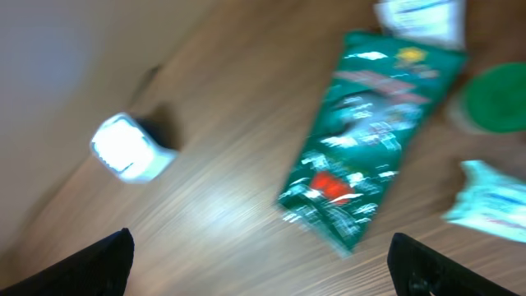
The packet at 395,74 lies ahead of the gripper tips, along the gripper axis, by 277 mm.
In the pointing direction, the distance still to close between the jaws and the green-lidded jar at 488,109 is 181 mm.
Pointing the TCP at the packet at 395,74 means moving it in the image up.
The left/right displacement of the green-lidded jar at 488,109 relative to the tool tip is 223 mm to the right.
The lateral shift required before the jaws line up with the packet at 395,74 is 171 mm to the right.
